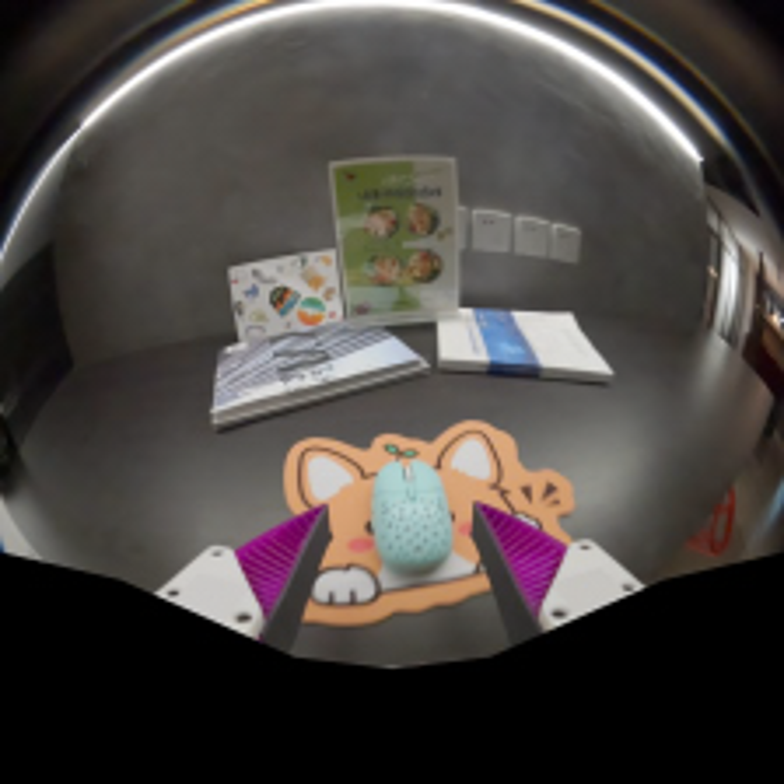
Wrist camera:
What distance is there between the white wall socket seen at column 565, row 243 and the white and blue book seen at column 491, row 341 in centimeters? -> 37.8 cm
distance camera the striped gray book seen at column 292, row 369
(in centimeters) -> 42.7 cm
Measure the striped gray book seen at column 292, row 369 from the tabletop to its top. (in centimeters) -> 2.5 cm
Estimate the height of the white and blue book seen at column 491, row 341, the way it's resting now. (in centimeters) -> 2.9 cm
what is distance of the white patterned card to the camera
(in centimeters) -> 54.1 cm
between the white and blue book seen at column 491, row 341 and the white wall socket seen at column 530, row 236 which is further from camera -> The white wall socket
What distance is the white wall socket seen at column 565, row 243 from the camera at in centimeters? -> 57.4 cm
